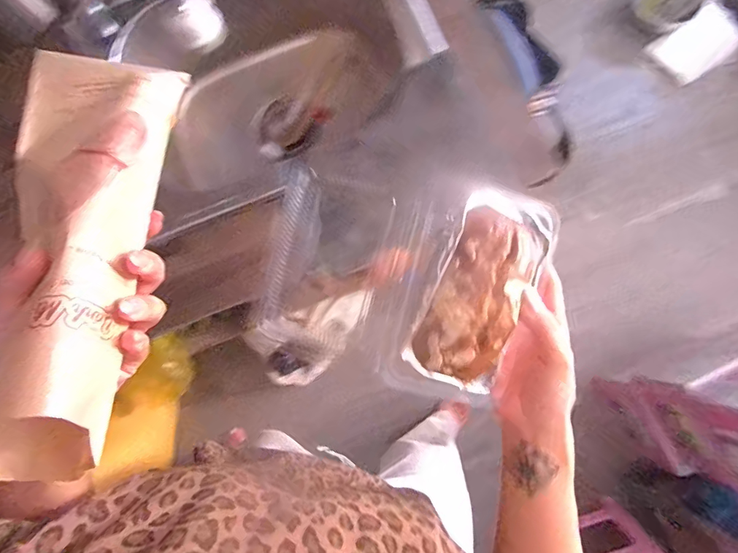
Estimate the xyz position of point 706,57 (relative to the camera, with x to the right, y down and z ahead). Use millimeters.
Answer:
(990, -645, 1305)

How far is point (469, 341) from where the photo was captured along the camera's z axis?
0.294m

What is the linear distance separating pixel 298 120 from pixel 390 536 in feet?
2.052

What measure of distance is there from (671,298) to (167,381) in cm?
141.4

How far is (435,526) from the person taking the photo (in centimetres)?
30.5

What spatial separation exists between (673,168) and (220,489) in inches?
57.03

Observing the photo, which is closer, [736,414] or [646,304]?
[736,414]

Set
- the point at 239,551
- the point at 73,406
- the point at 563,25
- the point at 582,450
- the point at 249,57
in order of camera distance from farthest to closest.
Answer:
1. the point at 563,25
2. the point at 582,450
3. the point at 249,57
4. the point at 239,551
5. the point at 73,406

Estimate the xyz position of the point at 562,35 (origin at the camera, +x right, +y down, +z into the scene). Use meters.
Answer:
(0.621, -0.781, 1.418)

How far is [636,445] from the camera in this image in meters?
1.086

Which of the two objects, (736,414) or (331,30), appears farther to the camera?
(736,414)

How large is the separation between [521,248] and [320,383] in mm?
989

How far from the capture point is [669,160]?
4.132 feet

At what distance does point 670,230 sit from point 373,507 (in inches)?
52.09

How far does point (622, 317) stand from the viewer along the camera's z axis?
1354 millimetres

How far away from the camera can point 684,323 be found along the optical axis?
4.204 feet

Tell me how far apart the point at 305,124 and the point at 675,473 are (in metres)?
1.082

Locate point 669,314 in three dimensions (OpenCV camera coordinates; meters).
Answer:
(0.881, 0.112, 1.300)

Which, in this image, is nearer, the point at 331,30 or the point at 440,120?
the point at 440,120

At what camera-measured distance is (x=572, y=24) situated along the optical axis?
1404 millimetres

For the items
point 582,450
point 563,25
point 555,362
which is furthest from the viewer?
point 563,25

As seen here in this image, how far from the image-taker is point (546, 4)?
4.582ft

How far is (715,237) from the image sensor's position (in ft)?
4.028
